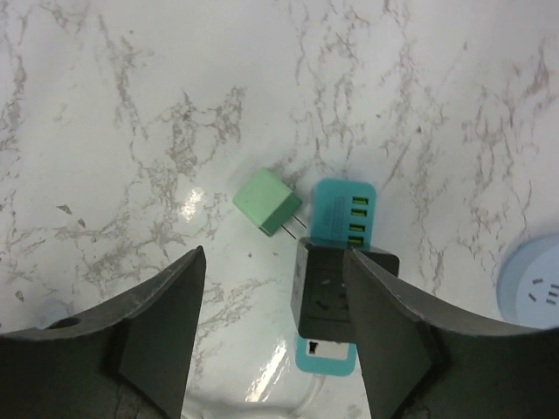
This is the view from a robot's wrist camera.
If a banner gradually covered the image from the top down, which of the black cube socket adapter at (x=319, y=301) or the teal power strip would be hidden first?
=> the teal power strip
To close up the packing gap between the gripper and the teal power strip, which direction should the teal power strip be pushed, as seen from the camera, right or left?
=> left
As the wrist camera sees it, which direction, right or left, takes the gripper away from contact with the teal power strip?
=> left
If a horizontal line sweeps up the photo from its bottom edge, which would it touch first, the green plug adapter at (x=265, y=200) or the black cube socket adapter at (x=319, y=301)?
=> the black cube socket adapter
